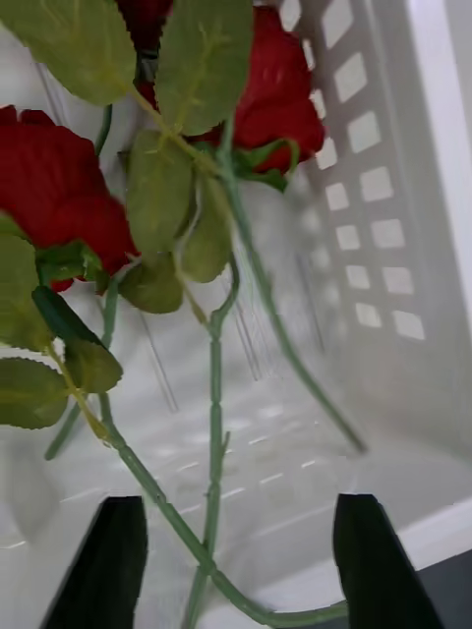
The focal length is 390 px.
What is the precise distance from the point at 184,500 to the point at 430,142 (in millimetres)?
222

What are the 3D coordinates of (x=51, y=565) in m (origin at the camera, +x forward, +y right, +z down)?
(0.209, -0.098, 0.137)

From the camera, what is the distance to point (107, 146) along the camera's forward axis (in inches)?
8.72

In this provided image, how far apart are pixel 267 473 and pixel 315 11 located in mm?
245

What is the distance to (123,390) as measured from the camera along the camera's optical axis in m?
0.248

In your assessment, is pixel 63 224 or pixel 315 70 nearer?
pixel 63 224

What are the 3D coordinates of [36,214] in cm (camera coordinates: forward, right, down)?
(15.9, -8.0, -4.2)

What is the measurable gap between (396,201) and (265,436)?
0.538 feet

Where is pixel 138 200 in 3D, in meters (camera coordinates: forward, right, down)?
(0.165, -0.040, -0.049)

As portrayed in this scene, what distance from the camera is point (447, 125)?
152 mm

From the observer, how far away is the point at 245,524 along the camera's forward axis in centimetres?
19.9

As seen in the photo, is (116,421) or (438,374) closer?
(438,374)

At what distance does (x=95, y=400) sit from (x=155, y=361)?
0.149ft

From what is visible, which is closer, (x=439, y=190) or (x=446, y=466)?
(x=439, y=190)

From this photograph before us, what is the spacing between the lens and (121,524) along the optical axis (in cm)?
9.4

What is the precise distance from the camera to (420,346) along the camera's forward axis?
202mm

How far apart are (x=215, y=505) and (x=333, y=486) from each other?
2.63 inches

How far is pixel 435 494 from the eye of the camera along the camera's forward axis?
176mm

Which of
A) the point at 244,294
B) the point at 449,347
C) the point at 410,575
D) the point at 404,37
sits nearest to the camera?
the point at 410,575

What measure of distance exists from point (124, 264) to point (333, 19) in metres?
0.152

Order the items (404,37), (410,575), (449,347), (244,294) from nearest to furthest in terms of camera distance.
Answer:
(410,575)
(404,37)
(449,347)
(244,294)

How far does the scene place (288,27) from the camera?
0.206 meters

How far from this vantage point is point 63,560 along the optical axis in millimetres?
209
